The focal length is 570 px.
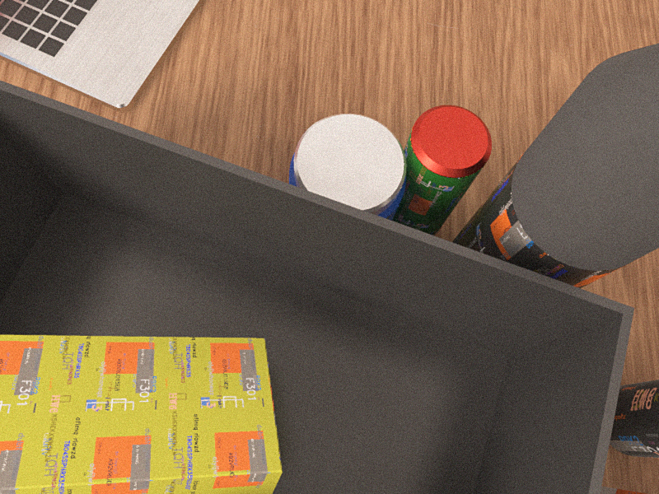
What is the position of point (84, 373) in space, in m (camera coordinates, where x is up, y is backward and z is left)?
(-0.069, -0.307, 0.133)

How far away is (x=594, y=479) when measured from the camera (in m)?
0.267

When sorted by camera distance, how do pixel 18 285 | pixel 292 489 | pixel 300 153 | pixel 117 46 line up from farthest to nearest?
pixel 117 46 → pixel 18 285 → pixel 292 489 → pixel 300 153

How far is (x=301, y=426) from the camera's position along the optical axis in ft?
1.397

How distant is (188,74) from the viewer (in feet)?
1.709

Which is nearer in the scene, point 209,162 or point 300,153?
point 209,162

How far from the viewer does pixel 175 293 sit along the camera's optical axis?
1.485 feet

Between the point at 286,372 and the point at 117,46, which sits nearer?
the point at 286,372

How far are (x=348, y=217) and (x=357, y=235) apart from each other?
0.071 feet

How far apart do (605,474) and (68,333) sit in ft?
1.396

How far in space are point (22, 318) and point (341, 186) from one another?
0.277m

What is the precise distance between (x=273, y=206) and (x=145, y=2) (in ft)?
1.045

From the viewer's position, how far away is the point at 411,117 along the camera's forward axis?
20.49 inches

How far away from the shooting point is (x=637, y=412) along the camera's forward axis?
38.9 centimetres

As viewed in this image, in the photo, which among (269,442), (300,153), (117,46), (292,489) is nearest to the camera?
(269,442)

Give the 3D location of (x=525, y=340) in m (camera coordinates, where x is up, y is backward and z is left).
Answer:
(-0.066, -0.397, -0.137)

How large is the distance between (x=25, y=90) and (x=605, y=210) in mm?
308

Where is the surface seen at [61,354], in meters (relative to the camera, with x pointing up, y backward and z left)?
(-0.059, -0.311, 0.147)

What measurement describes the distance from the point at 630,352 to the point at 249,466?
13.16 inches

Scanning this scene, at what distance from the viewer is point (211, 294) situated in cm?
45.4

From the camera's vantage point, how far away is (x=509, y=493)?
35.4 cm

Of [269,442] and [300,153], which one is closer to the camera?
[269,442]

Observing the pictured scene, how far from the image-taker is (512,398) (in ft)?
1.338
